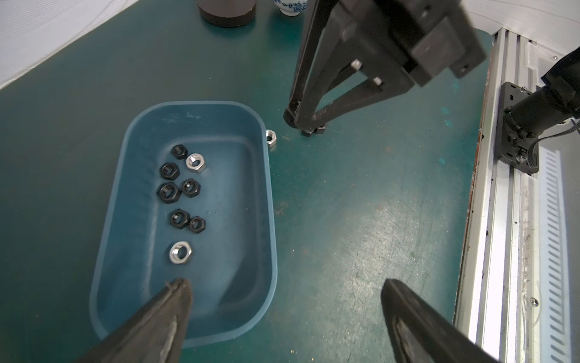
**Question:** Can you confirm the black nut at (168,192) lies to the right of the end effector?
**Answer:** no

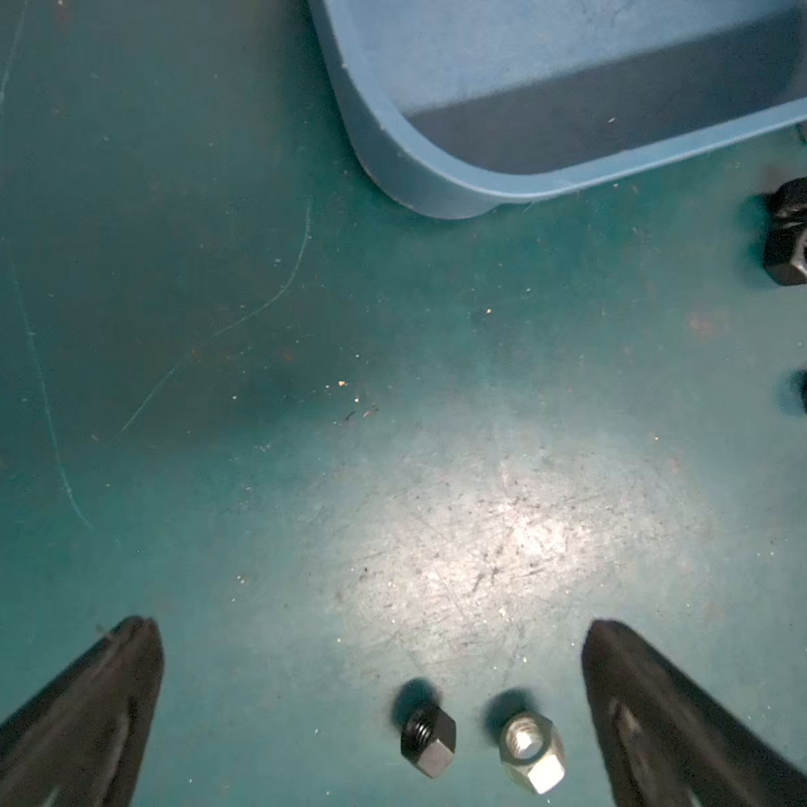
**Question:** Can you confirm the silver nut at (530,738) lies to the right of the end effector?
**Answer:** yes

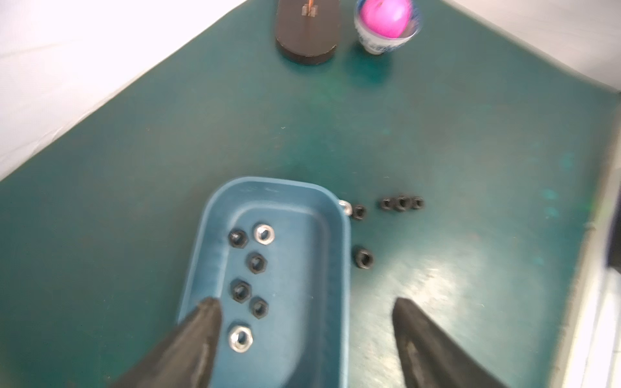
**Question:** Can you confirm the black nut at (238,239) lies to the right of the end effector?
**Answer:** no

